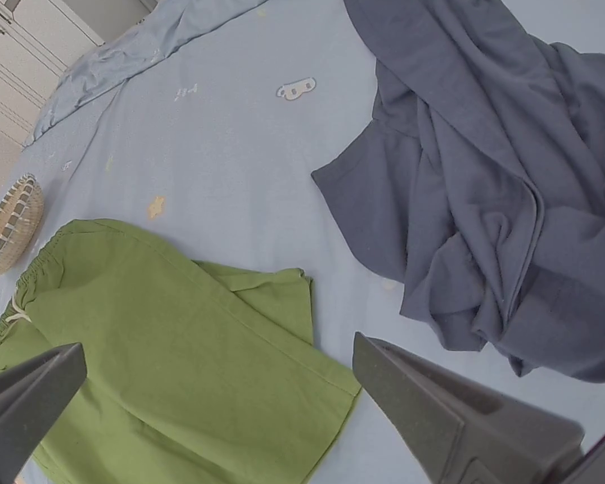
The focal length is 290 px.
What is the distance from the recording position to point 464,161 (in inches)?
8.22

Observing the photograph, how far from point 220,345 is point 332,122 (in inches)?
9.50

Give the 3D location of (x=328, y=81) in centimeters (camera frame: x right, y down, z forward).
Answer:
(3.9, -18.6, 32.2)

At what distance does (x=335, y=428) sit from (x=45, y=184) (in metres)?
0.825

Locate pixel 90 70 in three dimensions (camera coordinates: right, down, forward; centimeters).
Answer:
(-66.8, -56.8, 68.0)

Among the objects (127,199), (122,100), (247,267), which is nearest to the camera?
(247,267)

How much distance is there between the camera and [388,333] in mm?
204

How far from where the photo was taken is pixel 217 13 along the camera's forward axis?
0.503 m

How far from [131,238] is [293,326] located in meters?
0.219

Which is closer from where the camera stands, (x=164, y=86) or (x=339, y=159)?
(x=339, y=159)

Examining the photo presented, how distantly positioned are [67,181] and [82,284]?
383 mm

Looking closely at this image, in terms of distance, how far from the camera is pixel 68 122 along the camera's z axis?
701 millimetres

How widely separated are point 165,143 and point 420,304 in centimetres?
40.0

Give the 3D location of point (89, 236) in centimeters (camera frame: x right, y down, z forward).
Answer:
(-28.9, -0.1, 33.0)

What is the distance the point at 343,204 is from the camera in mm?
250

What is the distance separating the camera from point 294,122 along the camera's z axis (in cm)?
31.5

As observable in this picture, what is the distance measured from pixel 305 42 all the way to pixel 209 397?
0.446 metres

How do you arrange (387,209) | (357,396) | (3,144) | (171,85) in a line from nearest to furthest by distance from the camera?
(357,396), (387,209), (171,85), (3,144)

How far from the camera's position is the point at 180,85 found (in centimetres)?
46.1

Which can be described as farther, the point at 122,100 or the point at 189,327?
the point at 122,100

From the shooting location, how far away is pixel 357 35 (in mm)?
338

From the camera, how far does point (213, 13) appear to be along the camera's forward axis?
1.654 ft

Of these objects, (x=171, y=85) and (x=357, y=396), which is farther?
(x=171, y=85)
